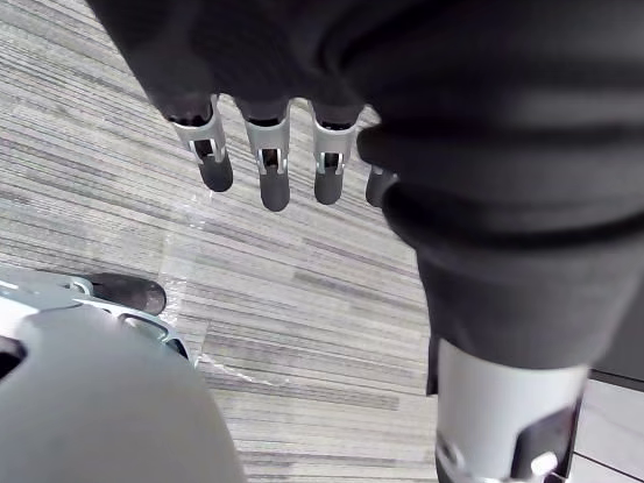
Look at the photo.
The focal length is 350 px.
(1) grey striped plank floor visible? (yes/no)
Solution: yes
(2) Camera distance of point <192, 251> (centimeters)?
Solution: 57.2 cm
